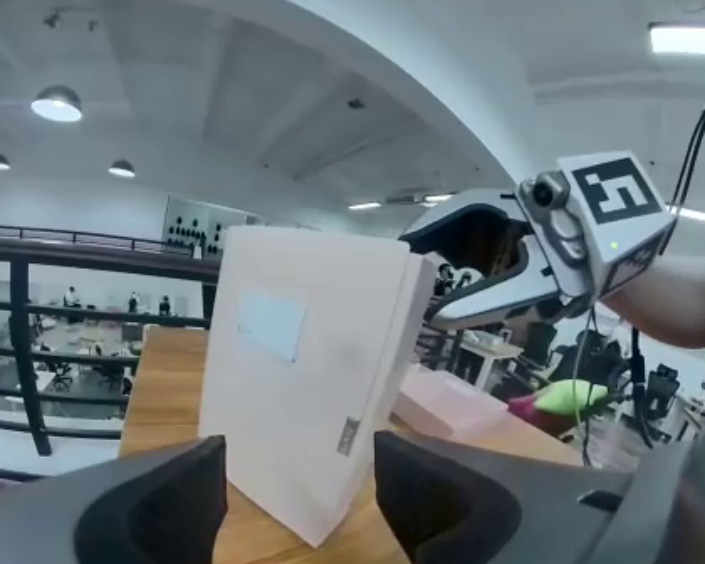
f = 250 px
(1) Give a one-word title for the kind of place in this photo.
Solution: Workspace
(2) How far into the scene is the point at (x=224, y=113), counting from the camera? Tell me briefly.
Solution: 3.87 meters, roughly.
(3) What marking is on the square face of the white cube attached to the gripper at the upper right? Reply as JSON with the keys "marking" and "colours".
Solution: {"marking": "square fiducial-style marker", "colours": ["black", "white"]}
(4) Which is closer to where the photo was taken from, the flat pink box at pixel (x=457, y=398) or the point at (x=496, y=177)? Answer in a sentence.
Solution: The flat pink box at pixel (x=457, y=398) is the nearer one.
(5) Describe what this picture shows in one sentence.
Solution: A pale box stands upright on a wooden table between dark gripper fingers, with another gripper held beside it and a large open room with railings and desks behind.
(6) Who is nearer to the camera, the point at (x=89, y=259) or the point at (x=412, y=185)? Answer in a sentence.
Solution: The point at (x=89, y=259) is nearer the lens.
